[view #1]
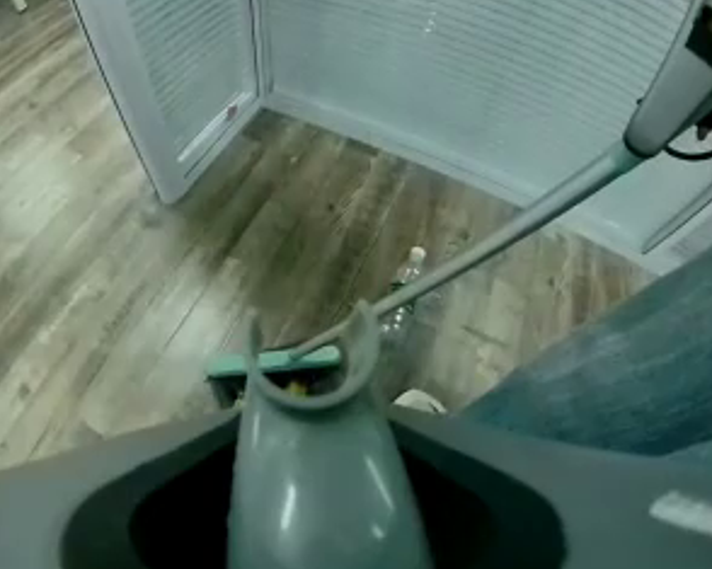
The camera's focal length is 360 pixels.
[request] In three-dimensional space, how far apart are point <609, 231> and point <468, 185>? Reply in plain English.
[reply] About 44.0 cm.
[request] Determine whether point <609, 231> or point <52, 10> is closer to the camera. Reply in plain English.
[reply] The nearer one is point <609, 231>.
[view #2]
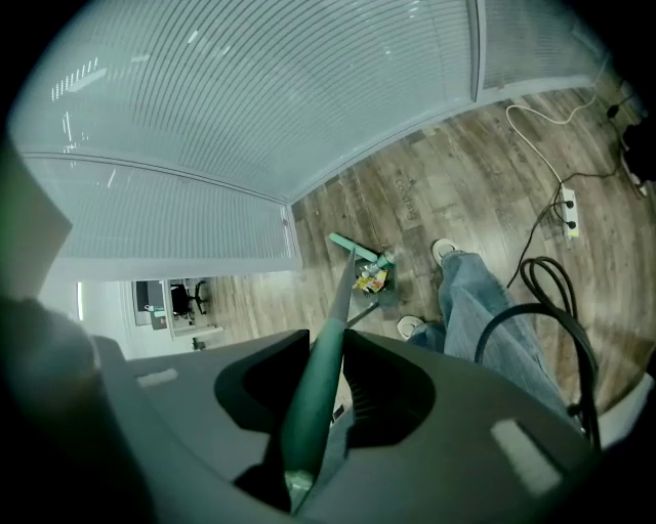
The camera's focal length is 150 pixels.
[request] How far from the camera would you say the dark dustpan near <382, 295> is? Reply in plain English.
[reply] 69.3 cm, roughly.
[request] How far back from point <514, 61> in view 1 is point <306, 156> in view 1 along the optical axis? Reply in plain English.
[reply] I'd say 27.2 cm.
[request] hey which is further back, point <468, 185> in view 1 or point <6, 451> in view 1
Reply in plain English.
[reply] Point <468, 185> in view 1 sits farther back.
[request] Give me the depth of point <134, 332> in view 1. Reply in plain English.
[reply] Looks like 69.8 cm.
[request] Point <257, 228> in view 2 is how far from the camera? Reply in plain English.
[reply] The camera is 81.1 cm from point <257, 228> in view 2.
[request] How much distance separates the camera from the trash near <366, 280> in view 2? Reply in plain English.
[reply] The depth is 71.0 cm.
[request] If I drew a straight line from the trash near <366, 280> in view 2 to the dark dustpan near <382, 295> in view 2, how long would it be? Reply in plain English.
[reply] Around 10.4 cm, point to point.
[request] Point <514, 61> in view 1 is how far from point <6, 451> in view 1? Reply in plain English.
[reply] ~139.3 cm
